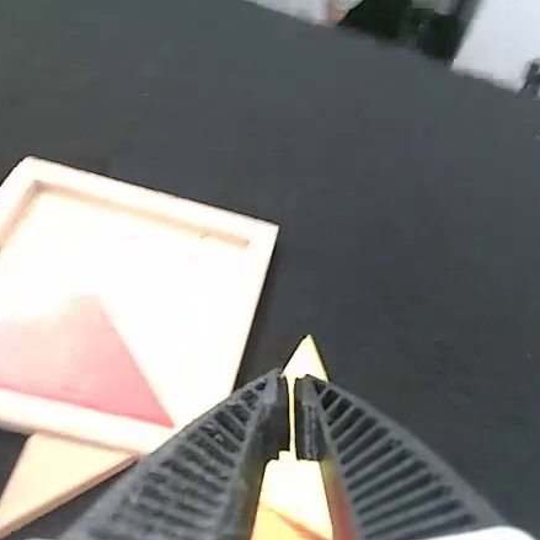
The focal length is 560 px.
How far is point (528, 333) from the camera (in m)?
0.257
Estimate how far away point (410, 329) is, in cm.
24.6
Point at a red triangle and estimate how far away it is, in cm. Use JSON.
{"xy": [53, 357], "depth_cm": 20.5}
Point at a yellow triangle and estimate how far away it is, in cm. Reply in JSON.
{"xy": [306, 359], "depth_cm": 22.0}
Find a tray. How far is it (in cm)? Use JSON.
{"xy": [151, 204], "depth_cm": 25.3}
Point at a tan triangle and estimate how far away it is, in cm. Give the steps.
Location: (53, 481)
Edges: (30, 437), (66, 501)
Apparent size = √((66 - 30)² + (501 - 437)²) = 73 px
Real size ≈ 2.5 cm
Depth = focal length · real size / apparent size = 560 · 2.5 / 73 = 19.2 cm
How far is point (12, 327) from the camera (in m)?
0.210
